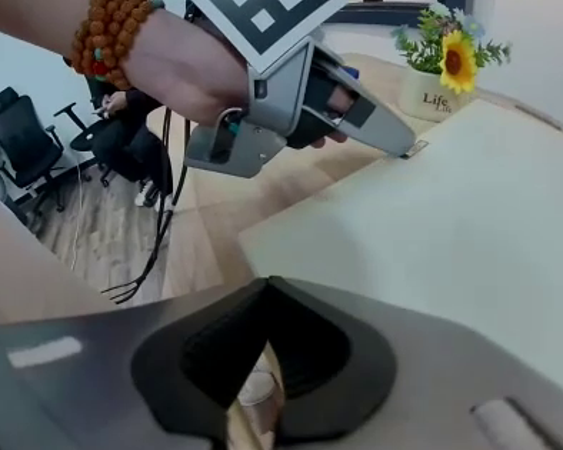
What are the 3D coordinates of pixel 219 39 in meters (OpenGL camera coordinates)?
(-0.035, 0.103, -0.089)

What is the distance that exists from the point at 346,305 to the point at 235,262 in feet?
0.426

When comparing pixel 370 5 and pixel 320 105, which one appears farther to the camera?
pixel 370 5

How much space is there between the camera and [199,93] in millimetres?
111

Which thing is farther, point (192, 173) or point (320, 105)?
point (192, 173)

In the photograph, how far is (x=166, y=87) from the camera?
104mm

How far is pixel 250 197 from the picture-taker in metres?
0.244

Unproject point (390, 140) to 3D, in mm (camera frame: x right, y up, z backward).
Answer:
(82, 59, -142)

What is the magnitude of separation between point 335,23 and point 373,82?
2.895ft

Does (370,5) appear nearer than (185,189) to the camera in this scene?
No

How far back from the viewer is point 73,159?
1644 mm

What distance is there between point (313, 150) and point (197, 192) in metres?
0.166

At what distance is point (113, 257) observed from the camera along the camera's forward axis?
116.0 centimetres

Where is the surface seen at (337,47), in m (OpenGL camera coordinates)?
(0.355, 1.014, -0.968)

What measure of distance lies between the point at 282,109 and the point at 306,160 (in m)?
0.172

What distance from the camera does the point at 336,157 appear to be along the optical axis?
10.57 inches

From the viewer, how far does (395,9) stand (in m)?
0.559

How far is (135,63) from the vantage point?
0.085 meters

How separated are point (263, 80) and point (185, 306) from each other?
0.111m

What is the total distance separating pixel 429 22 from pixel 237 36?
0.344 m

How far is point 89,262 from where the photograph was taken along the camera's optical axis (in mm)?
1156

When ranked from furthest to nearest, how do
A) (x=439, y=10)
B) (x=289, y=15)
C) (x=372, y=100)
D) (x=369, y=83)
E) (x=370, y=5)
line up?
(x=370, y=5) > (x=369, y=83) > (x=439, y=10) > (x=372, y=100) > (x=289, y=15)

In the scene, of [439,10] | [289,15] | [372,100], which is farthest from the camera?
[439,10]
